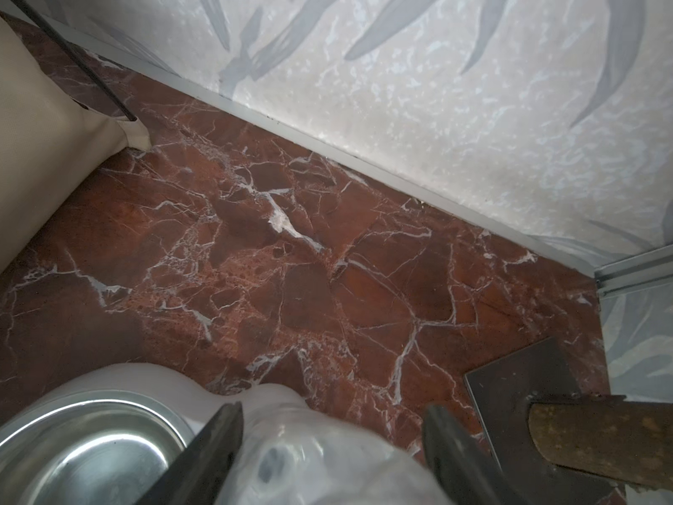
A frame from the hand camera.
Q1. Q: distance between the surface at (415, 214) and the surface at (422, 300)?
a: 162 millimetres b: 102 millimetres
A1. b

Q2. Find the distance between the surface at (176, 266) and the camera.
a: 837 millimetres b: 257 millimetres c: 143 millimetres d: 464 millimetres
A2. b

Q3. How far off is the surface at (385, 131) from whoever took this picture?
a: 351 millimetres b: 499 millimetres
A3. a

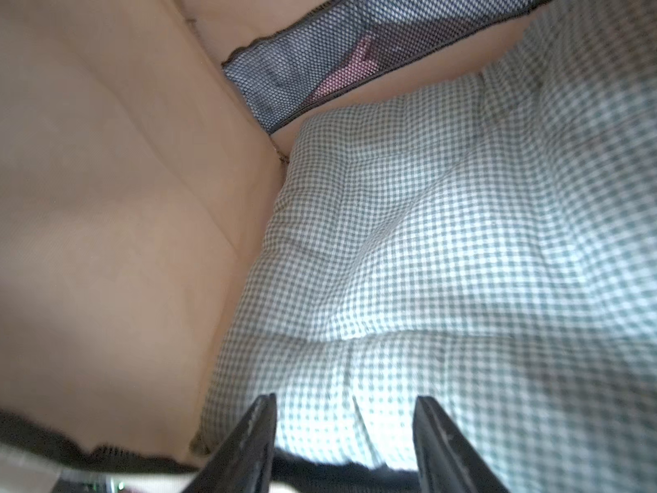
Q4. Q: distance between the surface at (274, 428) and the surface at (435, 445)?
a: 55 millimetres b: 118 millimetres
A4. a

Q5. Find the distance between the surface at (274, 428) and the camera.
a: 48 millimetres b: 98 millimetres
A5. b

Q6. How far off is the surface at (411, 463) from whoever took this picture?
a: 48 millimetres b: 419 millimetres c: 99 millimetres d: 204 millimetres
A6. d

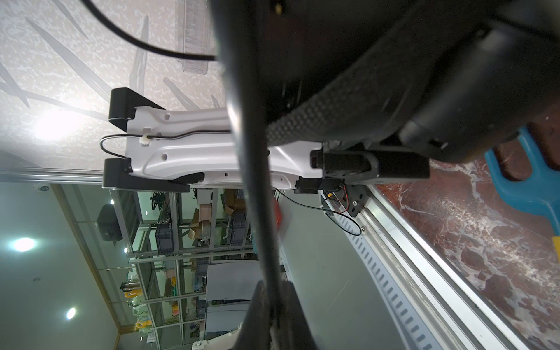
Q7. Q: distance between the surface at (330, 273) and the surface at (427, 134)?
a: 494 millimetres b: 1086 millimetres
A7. a

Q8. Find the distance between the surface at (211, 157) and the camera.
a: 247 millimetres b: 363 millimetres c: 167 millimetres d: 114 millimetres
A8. c

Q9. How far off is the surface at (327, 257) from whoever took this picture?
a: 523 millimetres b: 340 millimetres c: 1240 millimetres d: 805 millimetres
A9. a

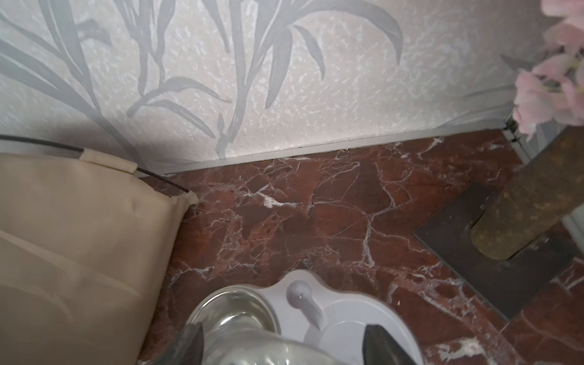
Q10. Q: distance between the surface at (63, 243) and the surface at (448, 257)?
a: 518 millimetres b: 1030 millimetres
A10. a

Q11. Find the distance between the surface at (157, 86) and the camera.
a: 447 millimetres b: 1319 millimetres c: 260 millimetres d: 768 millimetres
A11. a

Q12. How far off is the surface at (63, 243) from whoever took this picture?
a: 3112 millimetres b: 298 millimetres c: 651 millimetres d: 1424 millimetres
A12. b

